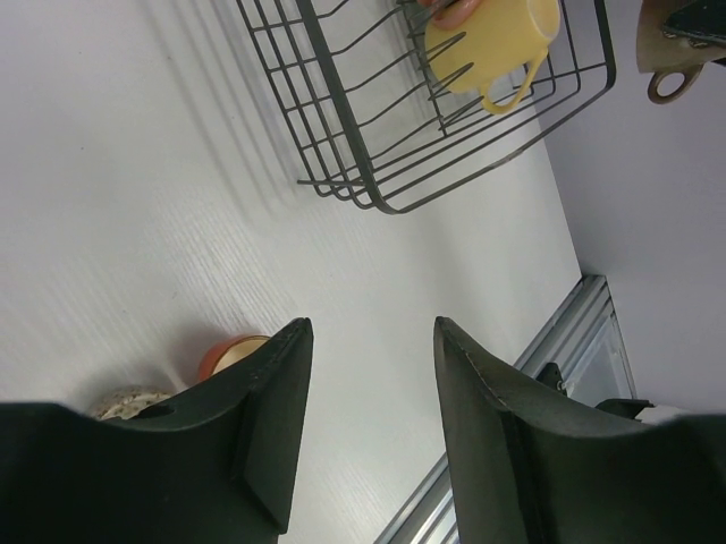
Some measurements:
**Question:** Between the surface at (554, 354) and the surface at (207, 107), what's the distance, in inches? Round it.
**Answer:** 22 in

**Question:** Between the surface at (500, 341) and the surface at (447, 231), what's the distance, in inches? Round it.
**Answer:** 7 in

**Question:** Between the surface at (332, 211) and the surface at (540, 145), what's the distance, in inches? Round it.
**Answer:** 15 in

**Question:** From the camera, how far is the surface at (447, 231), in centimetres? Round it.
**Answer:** 49 cm

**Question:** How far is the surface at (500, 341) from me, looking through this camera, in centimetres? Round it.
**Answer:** 56 cm

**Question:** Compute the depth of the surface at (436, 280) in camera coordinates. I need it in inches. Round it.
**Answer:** 19 in

